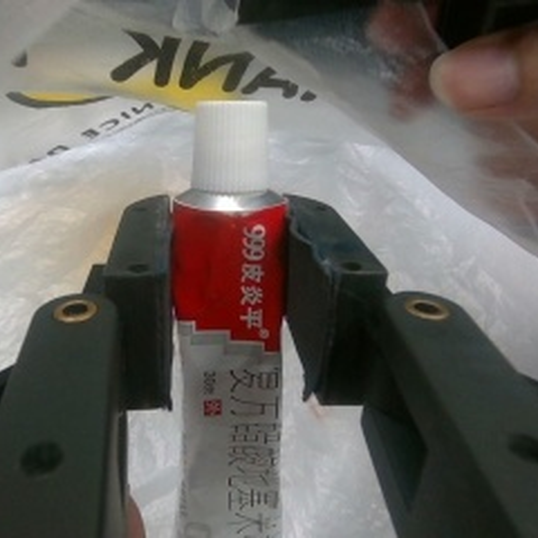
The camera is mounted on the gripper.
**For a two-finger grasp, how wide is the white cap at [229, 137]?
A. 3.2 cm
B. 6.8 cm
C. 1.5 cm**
C.

